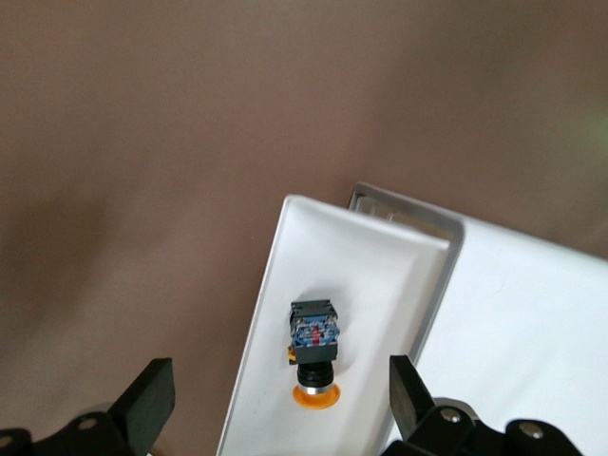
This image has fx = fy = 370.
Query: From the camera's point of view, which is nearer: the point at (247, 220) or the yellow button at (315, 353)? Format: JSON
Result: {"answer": "yellow button at (315, 353)"}
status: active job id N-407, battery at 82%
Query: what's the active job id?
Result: N-407
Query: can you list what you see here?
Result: a push button switch, a white tray, a white surface with a grey-rimmed opening, a brown surface, gripper fingers
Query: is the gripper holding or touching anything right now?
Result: no, it's not holding anything
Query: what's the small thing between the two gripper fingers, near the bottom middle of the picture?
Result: it looks like a push button switch with an orange cap and a dark body.
